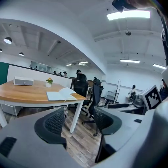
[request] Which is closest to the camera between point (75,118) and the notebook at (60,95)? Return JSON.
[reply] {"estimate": "notebook at (60,95)"}
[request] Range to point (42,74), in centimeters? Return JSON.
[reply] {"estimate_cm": 96.7}
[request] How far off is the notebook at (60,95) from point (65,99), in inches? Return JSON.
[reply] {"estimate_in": 3.7}
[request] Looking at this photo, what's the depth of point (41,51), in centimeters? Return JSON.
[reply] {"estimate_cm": 361.5}
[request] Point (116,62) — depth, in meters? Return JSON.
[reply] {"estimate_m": 3.855}
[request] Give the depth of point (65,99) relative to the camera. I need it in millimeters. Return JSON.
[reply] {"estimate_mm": 430}
